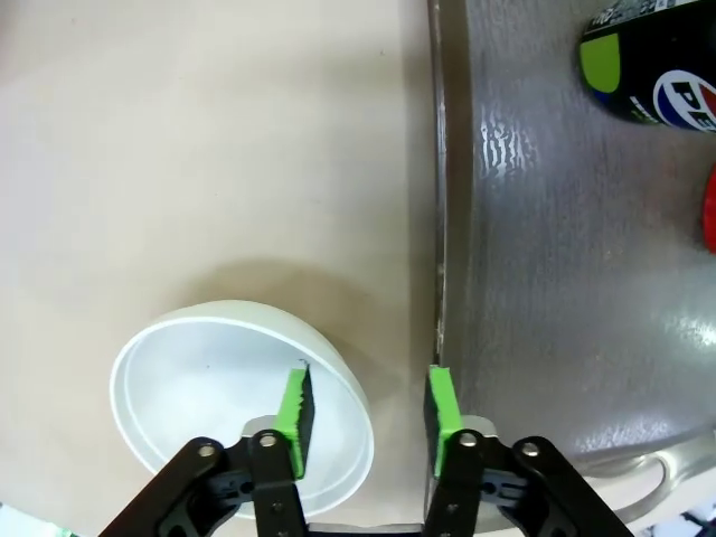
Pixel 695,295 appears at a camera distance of 17.1 cm.
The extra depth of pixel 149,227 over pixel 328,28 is 3.1 cm.
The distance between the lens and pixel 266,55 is 13.8 cm.
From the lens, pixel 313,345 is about 14.1 cm away.
